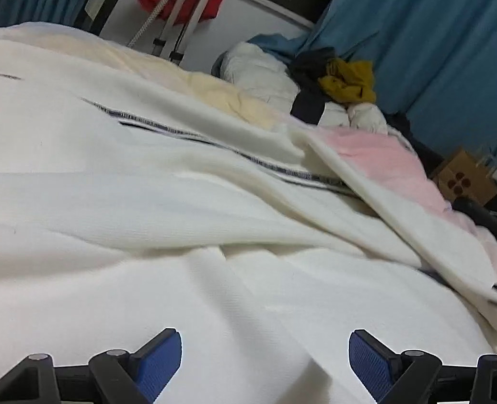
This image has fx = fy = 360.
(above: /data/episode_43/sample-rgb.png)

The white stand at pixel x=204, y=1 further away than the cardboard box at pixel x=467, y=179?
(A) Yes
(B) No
B
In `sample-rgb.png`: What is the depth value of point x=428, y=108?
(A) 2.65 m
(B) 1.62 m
B
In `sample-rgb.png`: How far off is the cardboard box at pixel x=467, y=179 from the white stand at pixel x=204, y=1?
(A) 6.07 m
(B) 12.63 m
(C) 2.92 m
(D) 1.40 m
D
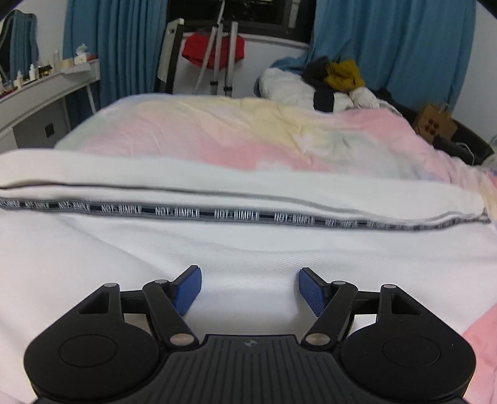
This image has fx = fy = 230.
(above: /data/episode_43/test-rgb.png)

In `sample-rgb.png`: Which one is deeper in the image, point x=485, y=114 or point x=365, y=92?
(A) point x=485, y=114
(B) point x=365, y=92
A
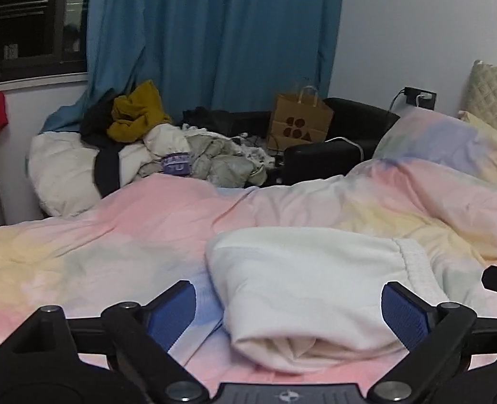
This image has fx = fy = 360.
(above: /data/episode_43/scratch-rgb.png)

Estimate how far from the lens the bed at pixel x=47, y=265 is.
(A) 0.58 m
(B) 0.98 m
A
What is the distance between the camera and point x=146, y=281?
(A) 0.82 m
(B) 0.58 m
B
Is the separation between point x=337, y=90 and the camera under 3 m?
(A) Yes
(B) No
A
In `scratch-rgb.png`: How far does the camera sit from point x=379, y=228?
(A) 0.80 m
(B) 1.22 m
A
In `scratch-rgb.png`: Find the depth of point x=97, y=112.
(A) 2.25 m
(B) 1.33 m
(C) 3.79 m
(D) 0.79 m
B
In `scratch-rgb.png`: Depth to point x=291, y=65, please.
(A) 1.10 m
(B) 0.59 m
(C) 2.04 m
C
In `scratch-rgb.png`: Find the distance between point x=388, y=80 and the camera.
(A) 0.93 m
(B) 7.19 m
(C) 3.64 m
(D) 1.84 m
D
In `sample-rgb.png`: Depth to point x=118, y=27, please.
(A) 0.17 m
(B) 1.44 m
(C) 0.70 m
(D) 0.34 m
B
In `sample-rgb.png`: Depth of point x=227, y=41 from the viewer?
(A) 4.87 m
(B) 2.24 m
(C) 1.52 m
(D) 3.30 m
C
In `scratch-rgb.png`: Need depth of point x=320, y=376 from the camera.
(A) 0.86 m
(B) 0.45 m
B
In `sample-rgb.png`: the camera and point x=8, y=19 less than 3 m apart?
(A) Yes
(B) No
A
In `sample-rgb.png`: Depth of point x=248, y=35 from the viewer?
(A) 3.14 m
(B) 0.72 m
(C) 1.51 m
C
